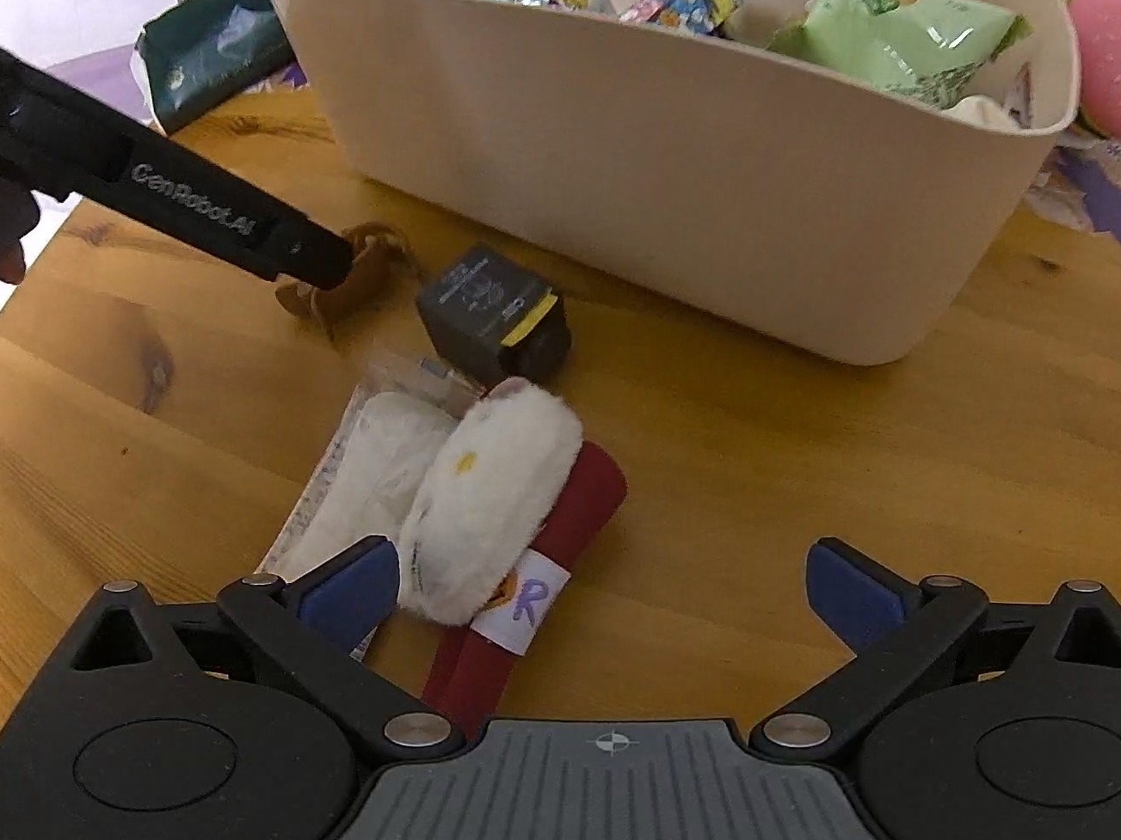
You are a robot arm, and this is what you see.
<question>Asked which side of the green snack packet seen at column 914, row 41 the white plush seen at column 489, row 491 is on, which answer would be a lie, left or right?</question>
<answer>Right</answer>
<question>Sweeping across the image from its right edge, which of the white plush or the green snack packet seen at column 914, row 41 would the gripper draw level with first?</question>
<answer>The green snack packet</answer>
